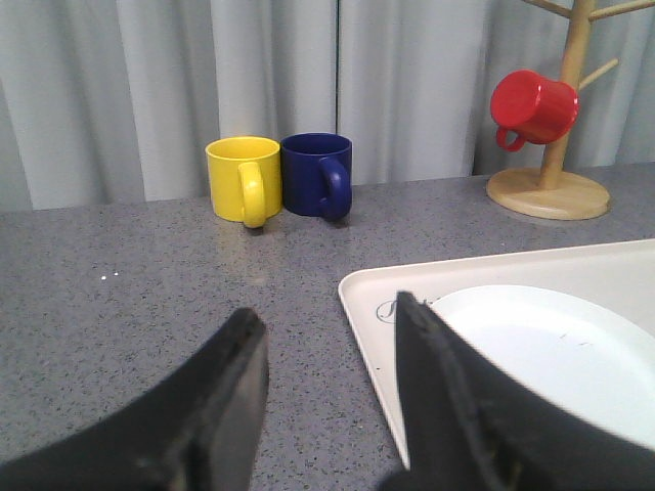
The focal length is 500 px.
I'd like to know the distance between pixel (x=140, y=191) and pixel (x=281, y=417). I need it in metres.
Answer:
0.443 metres.
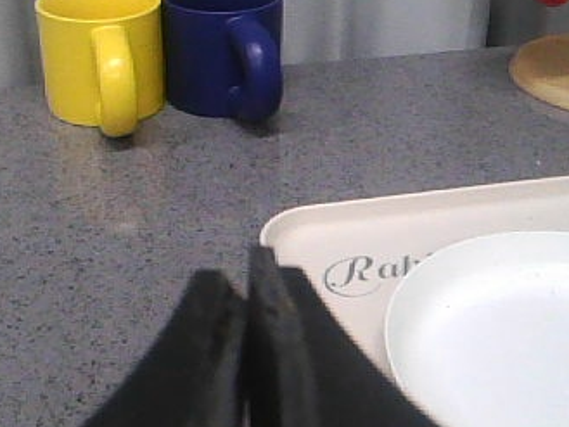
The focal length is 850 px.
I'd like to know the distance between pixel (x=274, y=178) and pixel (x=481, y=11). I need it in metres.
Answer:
0.284 metres.
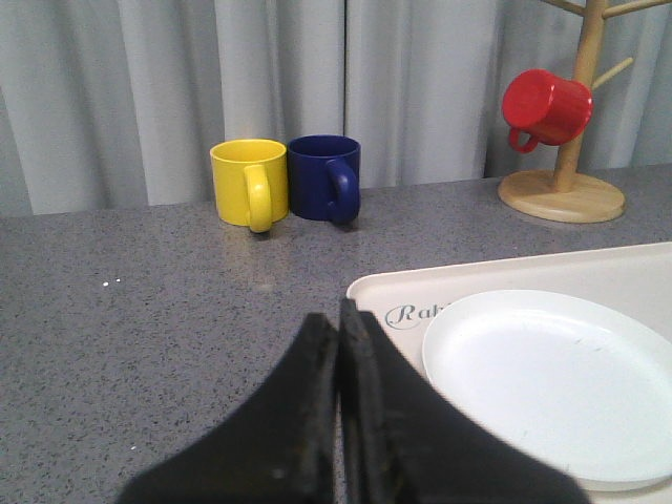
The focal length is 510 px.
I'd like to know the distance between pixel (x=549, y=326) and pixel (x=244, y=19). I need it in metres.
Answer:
0.451 metres.
